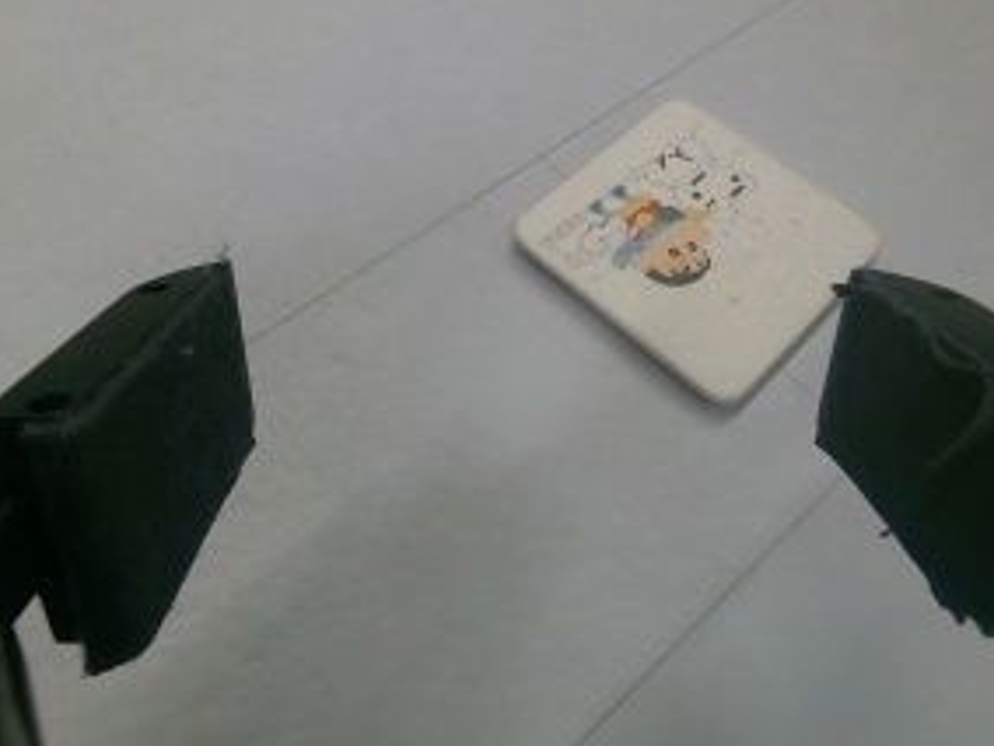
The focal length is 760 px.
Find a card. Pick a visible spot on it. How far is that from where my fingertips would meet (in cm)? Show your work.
Where the fingertips would meet: at (520, 349), depth ~ 10.8 cm
Card: at (694, 239), depth ~ 15.4 cm
Forward = object depth - fingertip depth = 15.4 - 10.8 = 4.6 cm
Right of the fingertips ~ 3.7 cm
Down from the fingertips ~ -2.4 cm
Total distance = sqrt(forward**2 + right**2 + down**2) = sqrt(4.6**2 + 3.7**2 + (-2.4)**2) = 6.4 cm
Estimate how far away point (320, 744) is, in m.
0.113
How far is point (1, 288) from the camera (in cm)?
14.9
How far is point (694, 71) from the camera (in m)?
0.186
